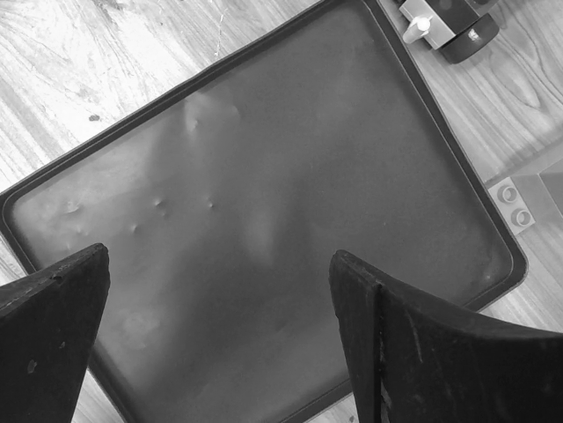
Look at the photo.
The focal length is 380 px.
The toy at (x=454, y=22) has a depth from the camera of 19.2 centimeters.
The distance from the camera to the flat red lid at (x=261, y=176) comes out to 21.9 centimeters.
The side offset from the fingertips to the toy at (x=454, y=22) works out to 11.9 centimeters to the right.
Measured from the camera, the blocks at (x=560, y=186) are 19.0 centimeters away.
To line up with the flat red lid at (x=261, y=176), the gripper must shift right.
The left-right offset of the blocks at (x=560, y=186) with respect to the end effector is 17.2 centimeters to the right.
